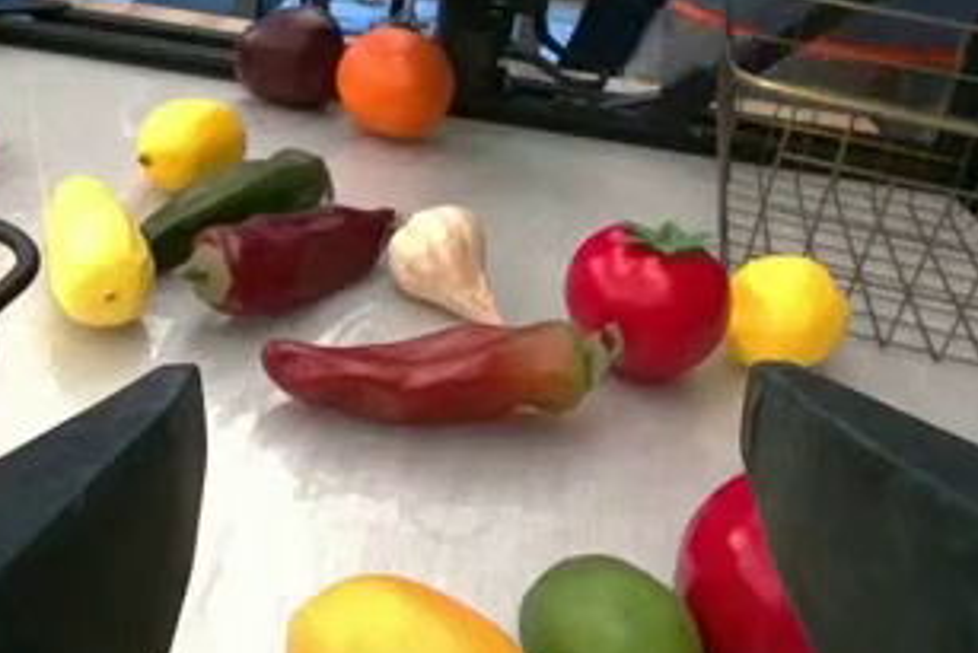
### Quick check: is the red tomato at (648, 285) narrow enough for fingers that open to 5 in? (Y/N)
Y

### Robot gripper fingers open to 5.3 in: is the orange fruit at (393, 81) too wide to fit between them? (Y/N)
N

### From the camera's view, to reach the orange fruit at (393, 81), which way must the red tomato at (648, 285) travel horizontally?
left

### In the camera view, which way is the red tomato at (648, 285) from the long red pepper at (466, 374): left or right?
right

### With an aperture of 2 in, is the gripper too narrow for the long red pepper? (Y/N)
N

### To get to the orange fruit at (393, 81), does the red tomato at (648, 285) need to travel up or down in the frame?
up

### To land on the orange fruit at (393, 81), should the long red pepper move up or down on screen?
up

